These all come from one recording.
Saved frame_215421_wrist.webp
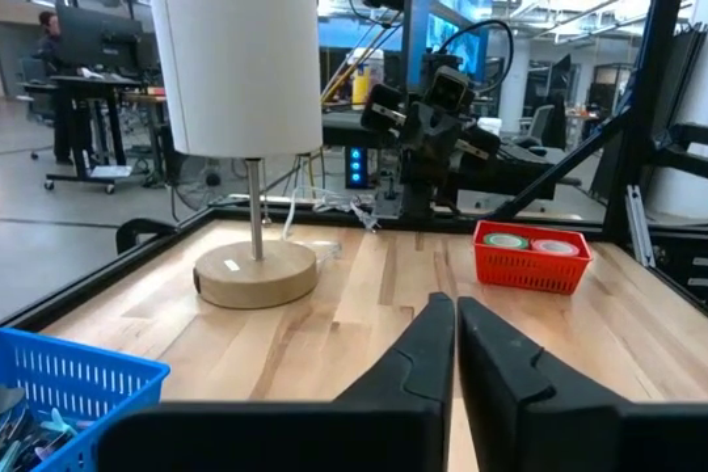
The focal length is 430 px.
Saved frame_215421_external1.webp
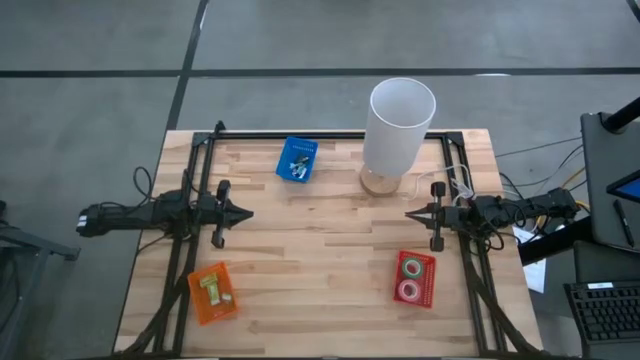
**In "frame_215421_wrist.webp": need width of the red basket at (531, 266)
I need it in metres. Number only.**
0.151

